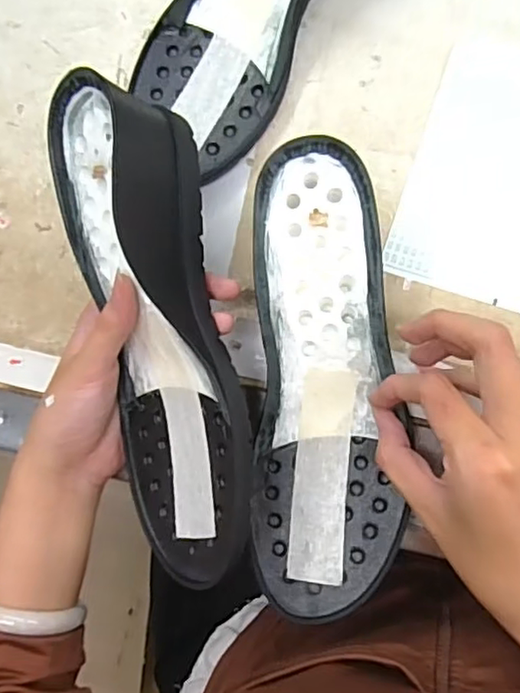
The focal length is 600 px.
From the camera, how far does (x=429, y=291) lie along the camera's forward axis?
35.4cm

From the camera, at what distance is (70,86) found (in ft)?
0.965

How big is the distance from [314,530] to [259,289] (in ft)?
0.462

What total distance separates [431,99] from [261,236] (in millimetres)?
148

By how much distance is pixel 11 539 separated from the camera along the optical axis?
13.39 inches

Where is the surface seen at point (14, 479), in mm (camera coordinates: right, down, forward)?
(-140, 76, 342)

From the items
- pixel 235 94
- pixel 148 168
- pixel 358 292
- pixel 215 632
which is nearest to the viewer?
pixel 148 168

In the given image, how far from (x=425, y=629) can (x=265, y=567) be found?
0.308ft

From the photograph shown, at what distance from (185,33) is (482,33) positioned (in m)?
0.182

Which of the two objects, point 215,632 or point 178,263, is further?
point 215,632

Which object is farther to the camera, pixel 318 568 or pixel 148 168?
pixel 318 568

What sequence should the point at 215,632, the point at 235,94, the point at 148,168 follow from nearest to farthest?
the point at 148,168 → the point at 235,94 → the point at 215,632

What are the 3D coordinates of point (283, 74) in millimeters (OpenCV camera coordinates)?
(14, -165, 366)

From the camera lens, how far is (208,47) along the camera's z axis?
1.242 ft

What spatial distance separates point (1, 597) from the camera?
13.34 inches

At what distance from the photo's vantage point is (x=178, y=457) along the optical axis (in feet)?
1.059

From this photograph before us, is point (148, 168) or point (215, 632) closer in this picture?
point (148, 168)

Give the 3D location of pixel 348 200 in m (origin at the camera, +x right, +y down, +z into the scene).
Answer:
(0.046, -0.076, 0.315)

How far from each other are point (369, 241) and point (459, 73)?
135mm

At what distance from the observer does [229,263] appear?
1.222 feet

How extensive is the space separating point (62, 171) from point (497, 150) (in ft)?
0.819

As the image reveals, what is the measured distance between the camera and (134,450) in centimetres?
34.6

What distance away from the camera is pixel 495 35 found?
362 millimetres
